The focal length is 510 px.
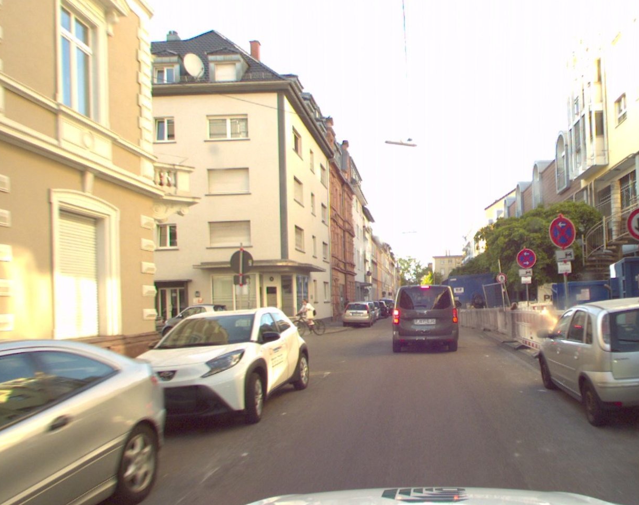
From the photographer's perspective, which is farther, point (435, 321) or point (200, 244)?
point (200, 244)

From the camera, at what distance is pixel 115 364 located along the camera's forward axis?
180 inches

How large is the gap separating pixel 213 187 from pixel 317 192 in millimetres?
9009

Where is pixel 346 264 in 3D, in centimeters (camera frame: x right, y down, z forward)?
(277, 107, 4623)

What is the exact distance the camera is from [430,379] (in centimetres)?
914

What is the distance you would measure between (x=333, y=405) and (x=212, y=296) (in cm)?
2093

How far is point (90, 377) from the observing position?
4084mm

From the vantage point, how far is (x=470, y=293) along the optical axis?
74.9 feet

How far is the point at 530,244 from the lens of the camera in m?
19.7

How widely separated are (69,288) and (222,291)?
16770 millimetres

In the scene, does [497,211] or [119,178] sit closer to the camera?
[119,178]

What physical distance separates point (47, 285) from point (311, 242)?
23479mm

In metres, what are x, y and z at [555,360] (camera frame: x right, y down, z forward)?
(3.53, 1.57, 7.02)

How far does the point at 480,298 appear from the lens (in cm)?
2261

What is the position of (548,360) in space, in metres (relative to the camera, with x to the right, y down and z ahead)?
(3.57, 1.65, 7.33)

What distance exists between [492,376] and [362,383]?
248 centimetres

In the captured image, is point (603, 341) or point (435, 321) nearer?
point (603, 341)

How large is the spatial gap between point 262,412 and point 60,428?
397 centimetres

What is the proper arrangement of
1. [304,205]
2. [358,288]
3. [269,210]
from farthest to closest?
[358,288], [304,205], [269,210]

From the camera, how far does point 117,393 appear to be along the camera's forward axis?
4271 millimetres

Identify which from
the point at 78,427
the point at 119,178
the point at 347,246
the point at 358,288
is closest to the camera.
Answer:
the point at 78,427

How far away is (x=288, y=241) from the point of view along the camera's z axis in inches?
1072

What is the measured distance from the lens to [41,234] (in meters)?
9.80
